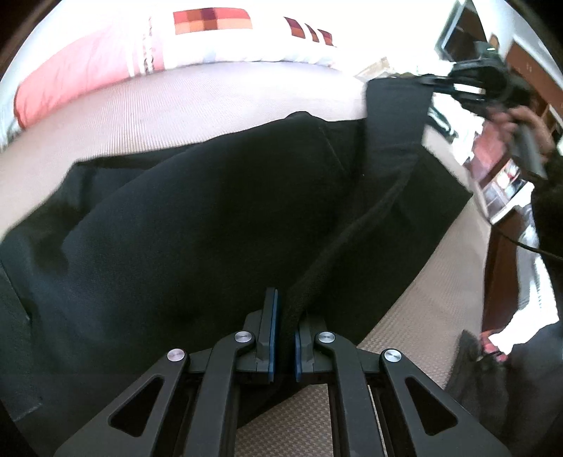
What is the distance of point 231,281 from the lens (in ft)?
0.385

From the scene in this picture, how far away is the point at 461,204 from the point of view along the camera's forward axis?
9.61 inches

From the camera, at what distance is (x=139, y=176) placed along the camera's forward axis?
12.6cm

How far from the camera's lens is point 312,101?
0.306m

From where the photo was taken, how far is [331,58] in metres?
0.490

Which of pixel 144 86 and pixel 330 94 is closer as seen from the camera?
pixel 144 86

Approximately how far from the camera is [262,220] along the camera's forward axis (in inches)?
5.56

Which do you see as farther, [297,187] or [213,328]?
[297,187]

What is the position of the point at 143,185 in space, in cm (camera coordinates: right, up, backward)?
(-9.5, 3.6, -12.3)

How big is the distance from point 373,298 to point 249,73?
0.439 meters

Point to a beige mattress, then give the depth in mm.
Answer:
(197, 105), 231 mm

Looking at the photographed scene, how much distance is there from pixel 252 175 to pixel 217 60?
421 millimetres

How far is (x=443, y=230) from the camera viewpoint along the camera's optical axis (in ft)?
0.658

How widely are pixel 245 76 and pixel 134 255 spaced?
1.241 ft

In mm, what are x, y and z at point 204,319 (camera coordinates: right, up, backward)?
(-41, -44, -104)

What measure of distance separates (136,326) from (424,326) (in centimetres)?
20.0

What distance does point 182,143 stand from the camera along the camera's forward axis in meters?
0.187

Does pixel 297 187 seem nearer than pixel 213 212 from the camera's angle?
No
